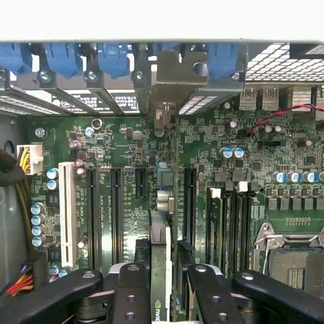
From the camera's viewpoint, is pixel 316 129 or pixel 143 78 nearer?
pixel 143 78

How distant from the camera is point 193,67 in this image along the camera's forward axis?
107 millimetres

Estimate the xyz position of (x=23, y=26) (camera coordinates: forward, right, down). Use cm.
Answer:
(7.0, -3.7, -3.7)

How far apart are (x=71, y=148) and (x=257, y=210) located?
16.6 centimetres

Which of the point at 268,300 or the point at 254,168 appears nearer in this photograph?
the point at 268,300

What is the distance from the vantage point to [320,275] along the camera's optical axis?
23.7 centimetres

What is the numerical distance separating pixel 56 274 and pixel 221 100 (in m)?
0.192

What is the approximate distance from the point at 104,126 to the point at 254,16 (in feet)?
0.540

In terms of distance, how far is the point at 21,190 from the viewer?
210mm

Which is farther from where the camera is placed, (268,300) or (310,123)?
(310,123)

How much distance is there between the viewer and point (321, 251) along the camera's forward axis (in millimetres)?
236

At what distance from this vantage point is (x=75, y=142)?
8.53 inches

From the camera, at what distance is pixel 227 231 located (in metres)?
0.230

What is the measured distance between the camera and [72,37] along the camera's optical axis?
0.235ft

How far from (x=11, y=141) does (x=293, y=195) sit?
0.237m

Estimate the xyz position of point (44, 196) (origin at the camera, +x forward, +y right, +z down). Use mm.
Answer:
(219, -99, 29)

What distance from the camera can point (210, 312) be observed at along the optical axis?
0.248ft
